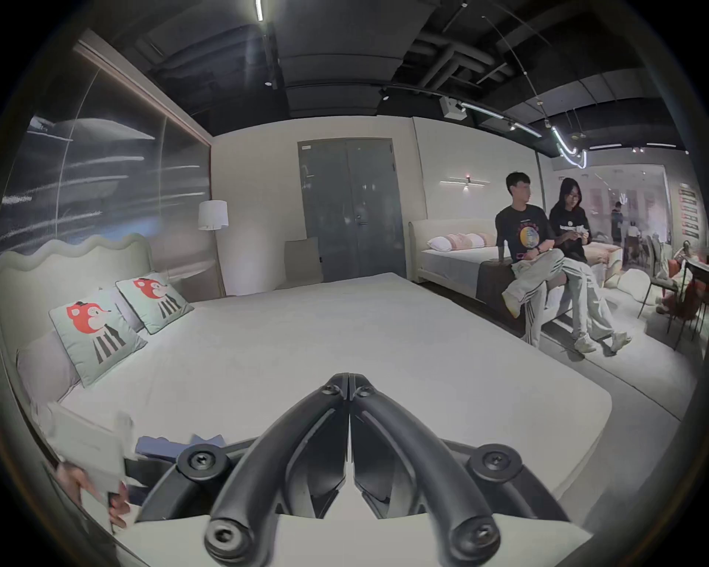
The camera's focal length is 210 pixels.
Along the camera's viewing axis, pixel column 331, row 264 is 301.8 centimeters out.
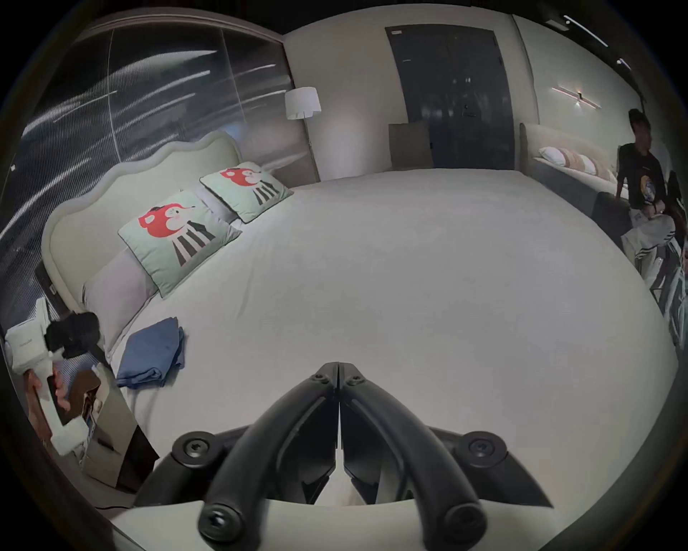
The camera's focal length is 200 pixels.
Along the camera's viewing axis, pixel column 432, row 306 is 28.0 centimeters out.
